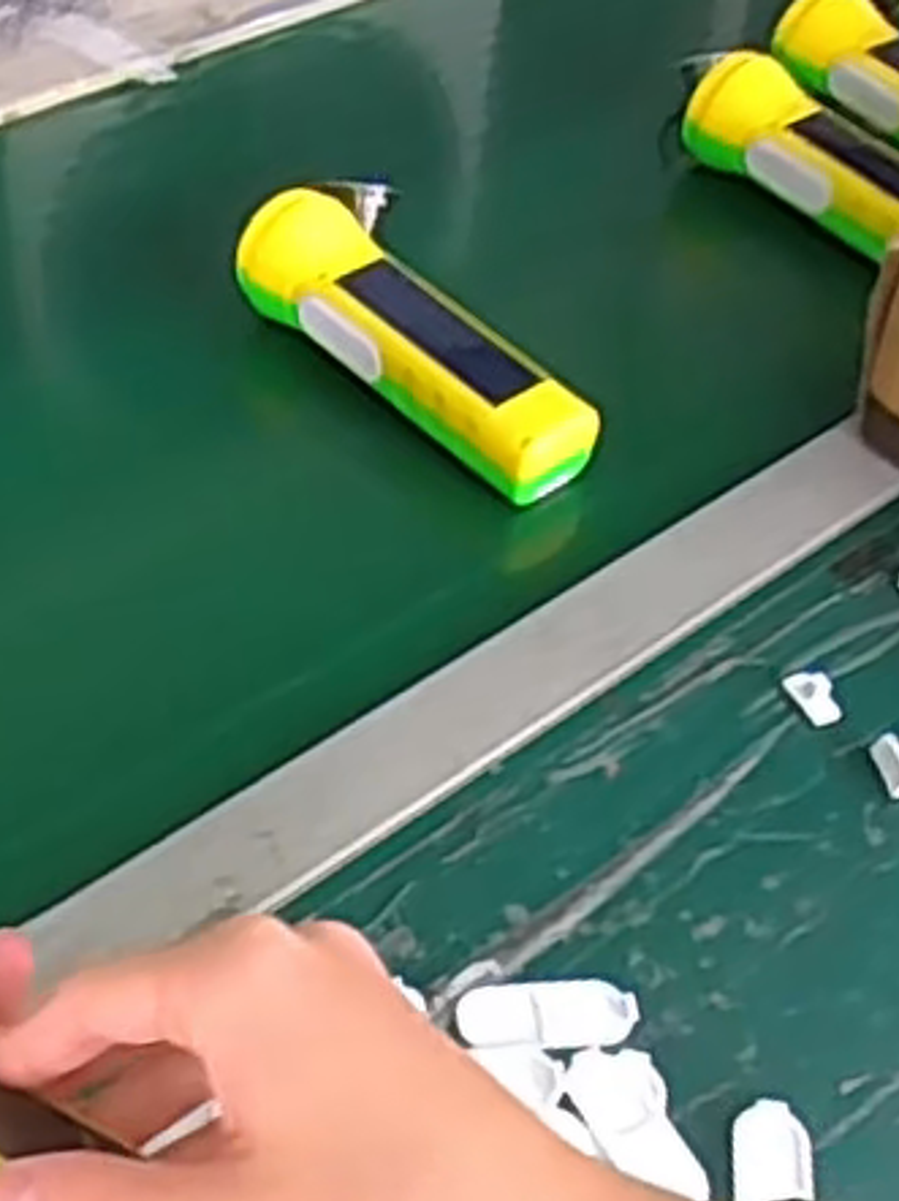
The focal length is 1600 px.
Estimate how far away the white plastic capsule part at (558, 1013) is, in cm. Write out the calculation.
Endpoints: (453, 1013), (640, 1014)
Physical size ≈ 5.2 cm
Size in pixels = sqrt((640 - 453)^2 + (1014 - 1013)^2) = 187 px
Distance from the camera = focal length * physical size / size in pixels = 1600 * 5.2 / 187 = 44.5 cm
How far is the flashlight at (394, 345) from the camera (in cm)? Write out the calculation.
Endpoints: (253, 213), (572, 481)
Physical size ≈ 16.3 cm
Size in pixels = sqrt((572 - 253)^2 + (481 - 213)^2) = 417 px
Distance from the camera = focal length * physical size / size in pixels = 1600 * 16.3 / 417 = 62.5 cm
